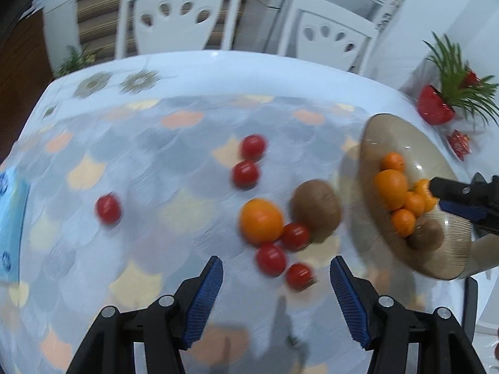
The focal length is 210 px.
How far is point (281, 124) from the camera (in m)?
0.288
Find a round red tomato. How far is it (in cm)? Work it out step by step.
Pixel: (270, 257)
Endpoints: (256, 260), (285, 260)
Span in the image = 285 - 256 = 29 px
True span ≈ 2.7 cm
Depth = focal length * true span / span in the image = 210 * 2.7 / 29 = 19.6 cm
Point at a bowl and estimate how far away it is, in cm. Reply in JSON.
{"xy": [387, 133], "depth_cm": 30.7}
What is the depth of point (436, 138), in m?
0.547
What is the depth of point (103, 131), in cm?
19.4
